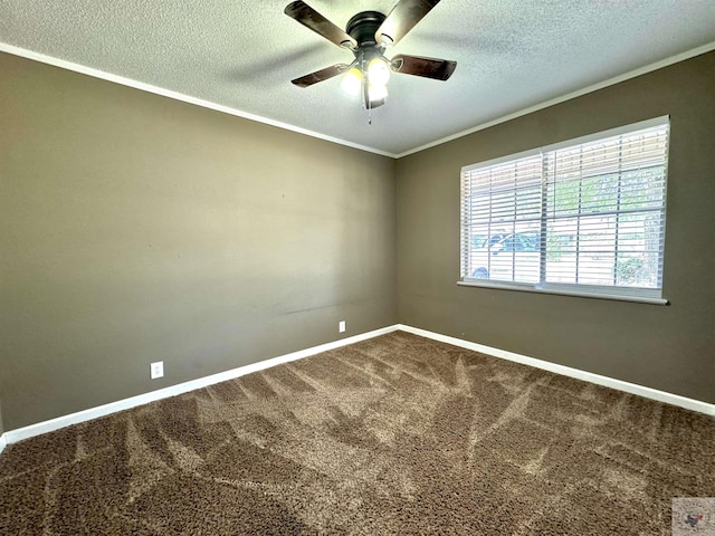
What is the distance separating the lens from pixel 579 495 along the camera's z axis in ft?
4.61

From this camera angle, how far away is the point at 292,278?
124 inches

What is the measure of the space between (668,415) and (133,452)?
3528 millimetres

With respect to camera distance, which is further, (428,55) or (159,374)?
(159,374)

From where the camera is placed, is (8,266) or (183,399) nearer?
(8,266)

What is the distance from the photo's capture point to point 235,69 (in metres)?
2.09

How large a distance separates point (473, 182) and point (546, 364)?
6.70 feet

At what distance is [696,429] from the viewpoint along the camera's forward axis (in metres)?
1.85

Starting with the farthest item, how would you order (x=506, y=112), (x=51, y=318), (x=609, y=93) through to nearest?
(x=506, y=112)
(x=609, y=93)
(x=51, y=318)

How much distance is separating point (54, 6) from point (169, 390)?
2.55 meters

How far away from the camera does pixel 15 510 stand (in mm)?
1354

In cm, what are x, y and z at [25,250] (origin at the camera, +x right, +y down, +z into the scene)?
(-216, -11, 188)

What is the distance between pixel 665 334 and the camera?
2.17m

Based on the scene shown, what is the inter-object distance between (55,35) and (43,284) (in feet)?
5.04

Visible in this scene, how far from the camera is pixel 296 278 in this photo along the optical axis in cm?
317

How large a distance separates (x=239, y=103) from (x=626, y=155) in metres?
3.25

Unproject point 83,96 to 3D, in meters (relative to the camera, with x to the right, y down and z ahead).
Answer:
(-1.93, -1.21, 2.03)

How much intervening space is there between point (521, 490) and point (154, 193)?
3.11 m

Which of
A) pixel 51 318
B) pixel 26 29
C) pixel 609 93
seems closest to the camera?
pixel 26 29

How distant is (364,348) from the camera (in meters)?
3.46

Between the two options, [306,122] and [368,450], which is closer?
[368,450]

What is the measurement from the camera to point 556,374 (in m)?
2.68

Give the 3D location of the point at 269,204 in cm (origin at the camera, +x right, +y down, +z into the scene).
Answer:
(-89, -64, 295)
